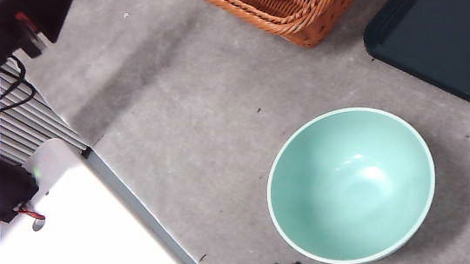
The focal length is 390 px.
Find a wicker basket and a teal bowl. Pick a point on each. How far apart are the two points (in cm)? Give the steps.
Wicker basket: at (302, 17), depth ≈ 34.9 cm
Teal bowl: at (351, 185), depth ≈ 32.7 cm
Offset in the image plane ≈ 15.4 cm
Depth offset = 34.9 - 32.7 = 2.2 cm
Straight-line distance = √(offset in the image plane² + depth offset²) = √(15.4² + 2.2²) = 15.6 cm
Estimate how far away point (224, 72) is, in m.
0.44
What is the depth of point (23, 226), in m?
0.47
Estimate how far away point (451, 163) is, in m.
0.31
